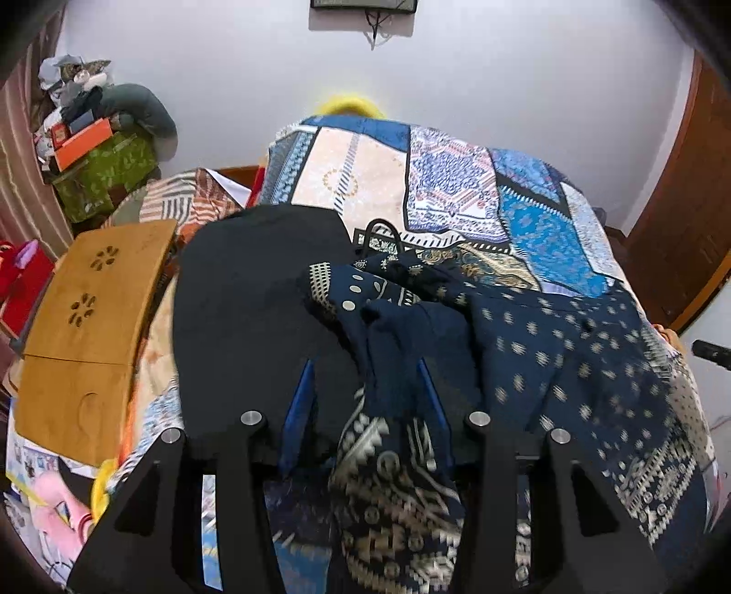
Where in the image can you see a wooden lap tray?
(87, 329)

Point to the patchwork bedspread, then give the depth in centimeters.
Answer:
(452, 197), 42.4 centimeters

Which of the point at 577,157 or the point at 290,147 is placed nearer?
the point at 290,147

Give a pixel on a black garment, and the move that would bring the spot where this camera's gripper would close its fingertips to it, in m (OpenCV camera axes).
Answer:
[256,293], offset (-0.083, -0.036, 0.071)

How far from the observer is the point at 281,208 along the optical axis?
0.284 m

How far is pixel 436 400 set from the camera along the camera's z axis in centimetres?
8.5

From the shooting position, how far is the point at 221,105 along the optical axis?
0.917 metres

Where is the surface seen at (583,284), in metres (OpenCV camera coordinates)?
(0.368, -0.016, 0.372)

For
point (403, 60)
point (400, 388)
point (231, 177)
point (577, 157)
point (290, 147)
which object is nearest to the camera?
point (400, 388)

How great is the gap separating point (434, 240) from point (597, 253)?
40.6 centimetres

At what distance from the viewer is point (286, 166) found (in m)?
0.365

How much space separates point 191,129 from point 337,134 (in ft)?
3.582

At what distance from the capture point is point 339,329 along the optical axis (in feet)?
0.576

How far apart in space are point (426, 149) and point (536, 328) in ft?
1.399

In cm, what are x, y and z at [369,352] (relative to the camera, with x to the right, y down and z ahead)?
(0.2, 3.2, 15.2)

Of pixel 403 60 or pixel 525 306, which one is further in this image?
pixel 403 60

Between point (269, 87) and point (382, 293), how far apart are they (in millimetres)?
1201

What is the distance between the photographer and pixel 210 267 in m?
0.215

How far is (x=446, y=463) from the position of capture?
0.064m

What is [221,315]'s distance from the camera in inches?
7.19
